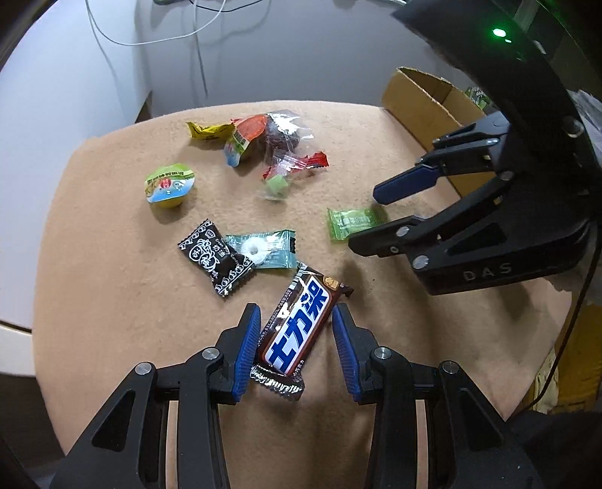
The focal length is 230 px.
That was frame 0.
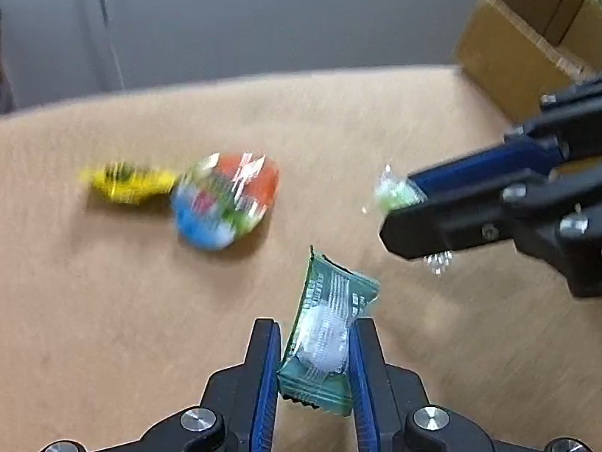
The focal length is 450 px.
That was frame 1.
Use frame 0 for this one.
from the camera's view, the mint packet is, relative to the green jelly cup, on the right.
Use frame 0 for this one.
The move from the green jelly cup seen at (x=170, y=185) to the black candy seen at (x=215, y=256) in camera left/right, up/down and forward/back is 3.8 centimeters right, 4.9 centimeters down and 0.3 centimeters back.
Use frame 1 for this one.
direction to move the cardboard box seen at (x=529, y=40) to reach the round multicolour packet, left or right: left
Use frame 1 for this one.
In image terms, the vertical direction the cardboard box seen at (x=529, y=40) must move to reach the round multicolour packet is down.
